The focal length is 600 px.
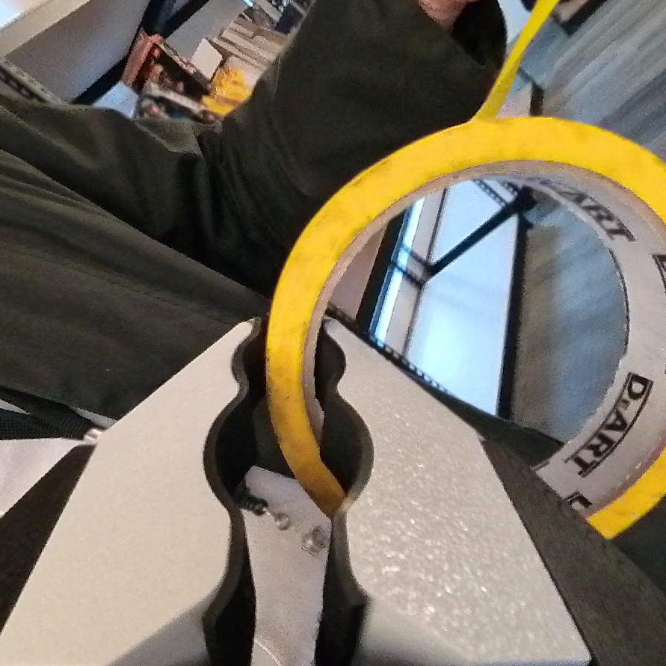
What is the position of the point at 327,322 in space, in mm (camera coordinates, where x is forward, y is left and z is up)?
(126, 2, 1)

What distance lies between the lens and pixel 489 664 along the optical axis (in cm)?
6.3

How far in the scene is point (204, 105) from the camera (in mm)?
2008

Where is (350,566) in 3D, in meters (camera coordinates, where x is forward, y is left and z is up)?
(0.073, -0.002, -0.029)

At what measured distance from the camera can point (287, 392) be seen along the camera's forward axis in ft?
0.40

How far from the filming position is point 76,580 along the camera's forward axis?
69 mm

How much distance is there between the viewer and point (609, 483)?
0.14m

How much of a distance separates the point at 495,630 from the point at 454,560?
10 mm

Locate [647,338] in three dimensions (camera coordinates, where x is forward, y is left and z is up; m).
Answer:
(0.144, -0.071, -0.002)

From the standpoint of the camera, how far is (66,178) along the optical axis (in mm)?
378

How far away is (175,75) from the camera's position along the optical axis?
207.9 cm

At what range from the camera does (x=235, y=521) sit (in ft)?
0.26

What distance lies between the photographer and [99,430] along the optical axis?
0.27 metres
